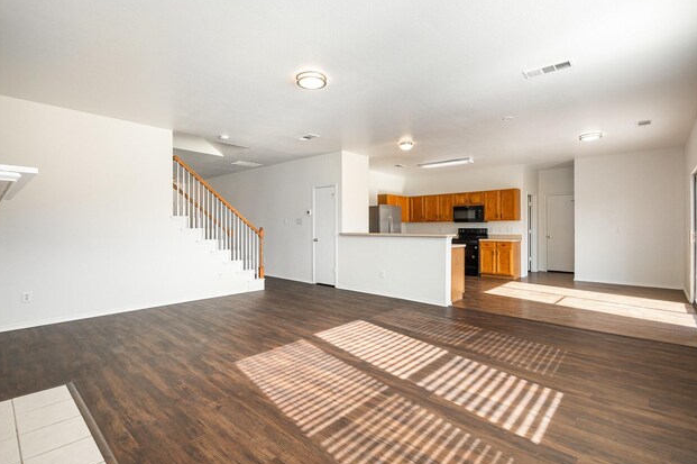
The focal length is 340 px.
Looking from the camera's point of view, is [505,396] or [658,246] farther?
[658,246]

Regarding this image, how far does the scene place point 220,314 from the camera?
4.94 meters

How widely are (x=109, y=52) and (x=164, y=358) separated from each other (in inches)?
112

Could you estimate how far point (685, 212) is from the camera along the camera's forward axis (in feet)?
20.9

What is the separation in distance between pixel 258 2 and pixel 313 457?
2.91 metres

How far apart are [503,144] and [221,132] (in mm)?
4965

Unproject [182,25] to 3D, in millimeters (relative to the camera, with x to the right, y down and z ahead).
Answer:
(-1291, -1604, 2676)

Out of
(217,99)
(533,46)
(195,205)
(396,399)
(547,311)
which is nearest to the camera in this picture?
(396,399)

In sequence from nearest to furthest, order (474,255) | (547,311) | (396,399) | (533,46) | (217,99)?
(396,399) < (533,46) < (217,99) < (547,311) < (474,255)

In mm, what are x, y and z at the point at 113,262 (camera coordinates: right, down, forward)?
(-3385, 438, 4962)

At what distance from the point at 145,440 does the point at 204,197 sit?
4993mm

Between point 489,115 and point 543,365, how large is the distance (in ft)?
10.6

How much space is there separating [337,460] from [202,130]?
520cm

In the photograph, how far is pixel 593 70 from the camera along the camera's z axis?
11.1 ft

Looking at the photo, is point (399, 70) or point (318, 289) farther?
point (318, 289)

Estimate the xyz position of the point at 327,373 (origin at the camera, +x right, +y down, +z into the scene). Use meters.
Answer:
(-0.18, 1.22, 2.96)

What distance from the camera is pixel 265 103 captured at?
14.2 ft

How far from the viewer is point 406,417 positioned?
7.45 feet

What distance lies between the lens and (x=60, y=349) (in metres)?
3.51

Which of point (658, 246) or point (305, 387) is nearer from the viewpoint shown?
point (305, 387)

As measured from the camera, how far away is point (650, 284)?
691cm

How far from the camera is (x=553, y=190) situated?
9058 millimetres

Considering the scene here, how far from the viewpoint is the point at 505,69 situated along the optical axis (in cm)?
338
